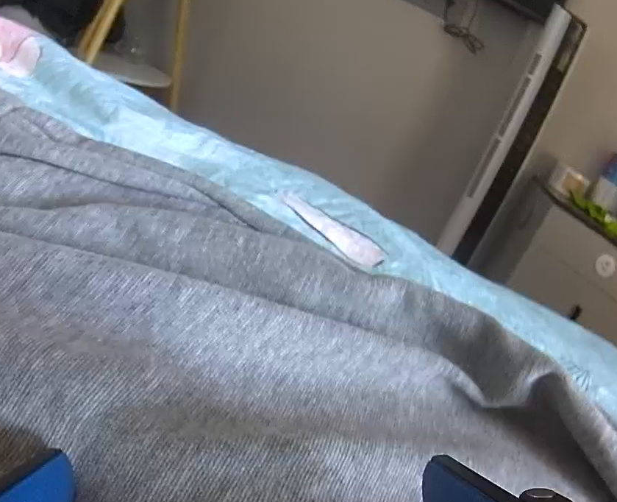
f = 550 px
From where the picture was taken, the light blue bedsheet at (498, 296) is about 0.411 m away.
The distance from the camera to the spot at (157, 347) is 0.172 m.
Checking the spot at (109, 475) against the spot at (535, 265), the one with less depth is the spot at (109, 475).
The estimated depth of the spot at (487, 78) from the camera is 1.557 m.
